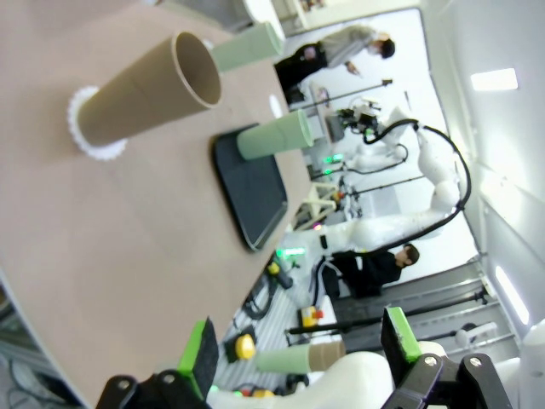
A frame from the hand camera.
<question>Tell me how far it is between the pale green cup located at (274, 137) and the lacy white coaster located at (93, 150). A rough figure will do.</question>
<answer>Around 41 centimetres.</answer>
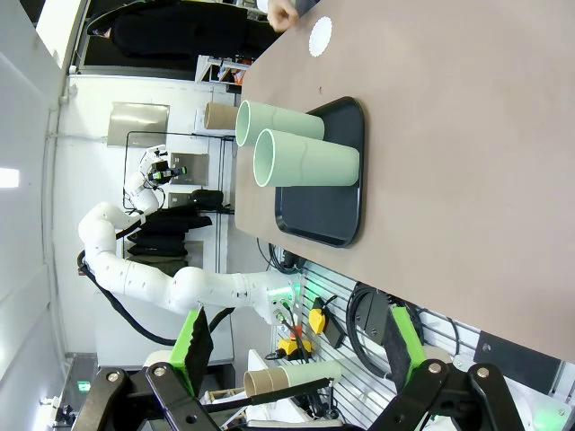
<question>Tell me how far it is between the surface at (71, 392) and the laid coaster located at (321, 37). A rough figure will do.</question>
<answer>Around 473 centimetres.</answer>
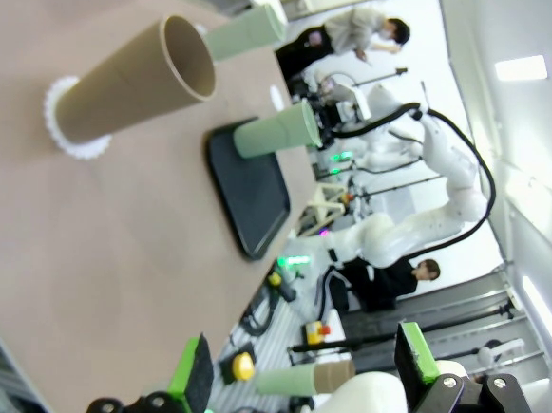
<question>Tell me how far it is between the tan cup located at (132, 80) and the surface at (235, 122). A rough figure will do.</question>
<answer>Around 46 centimetres.</answer>
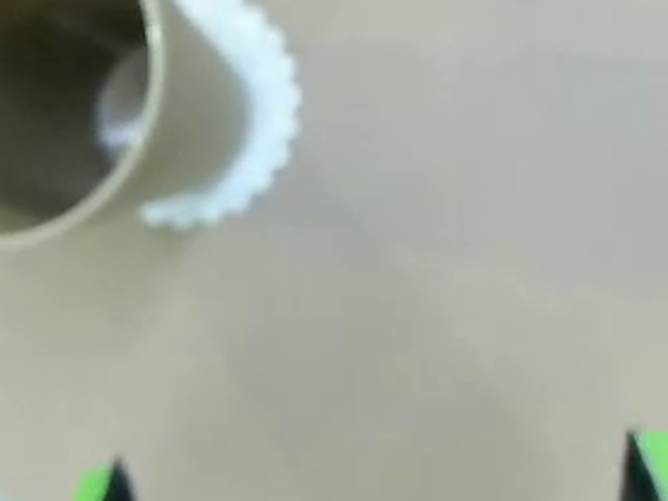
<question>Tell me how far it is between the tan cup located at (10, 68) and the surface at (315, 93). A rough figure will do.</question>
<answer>Around 12 centimetres.</answer>
